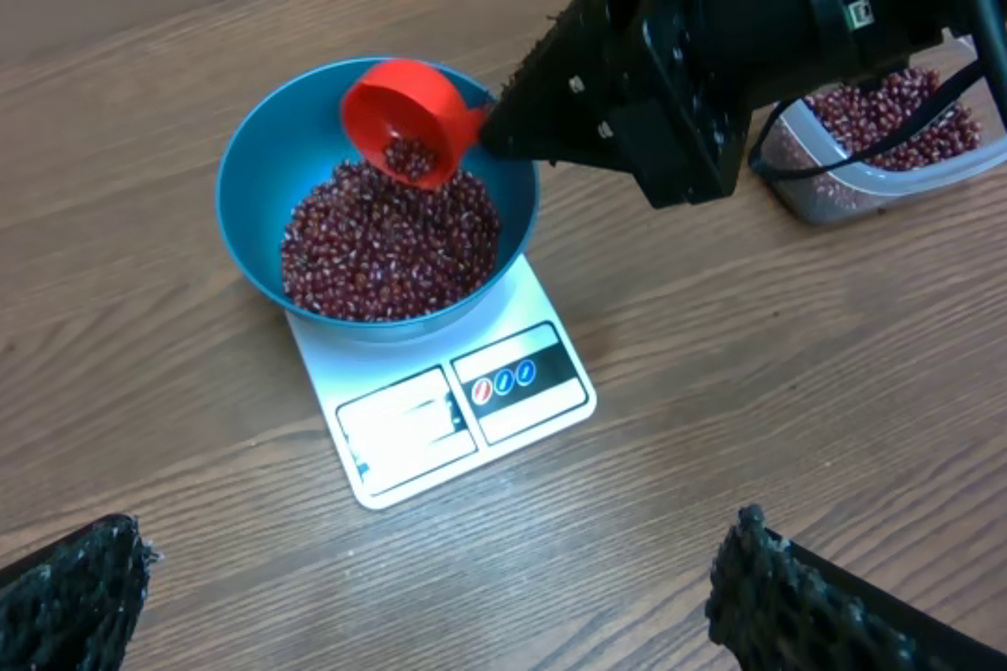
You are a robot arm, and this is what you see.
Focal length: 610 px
Suppose the blue bowl at (286, 150) gets bumped leftward in the photo. Does that move it toward the centre?
no
Should a rope on the blue bowl at (286, 150) be pulled leftwards to centre it in the frame?
no
